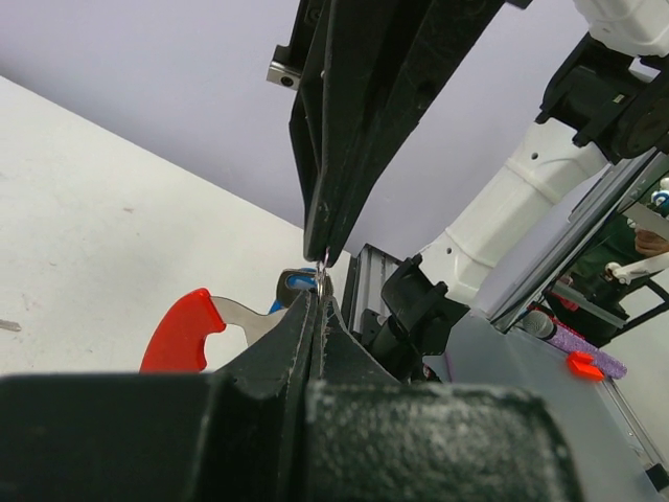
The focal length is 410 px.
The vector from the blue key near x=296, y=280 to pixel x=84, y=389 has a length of 0.148 meters.
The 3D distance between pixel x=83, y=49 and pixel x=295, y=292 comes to 0.731 meters.
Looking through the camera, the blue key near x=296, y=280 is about 0.180 meters away.
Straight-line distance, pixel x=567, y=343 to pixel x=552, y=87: 0.606 meters.
